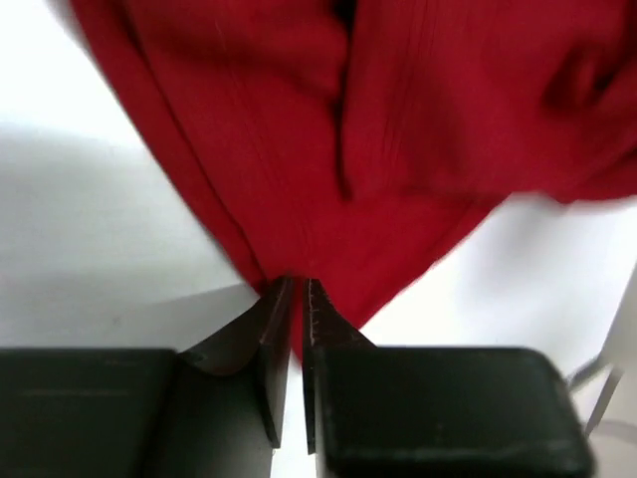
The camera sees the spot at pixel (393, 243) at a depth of 17.4cm.
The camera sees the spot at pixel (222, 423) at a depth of 5.7cm.
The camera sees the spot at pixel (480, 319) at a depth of 27.5cm.
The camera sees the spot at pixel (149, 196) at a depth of 11.5cm.
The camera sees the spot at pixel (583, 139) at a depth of 17.2cm.
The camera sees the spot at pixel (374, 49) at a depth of 11.7cm.
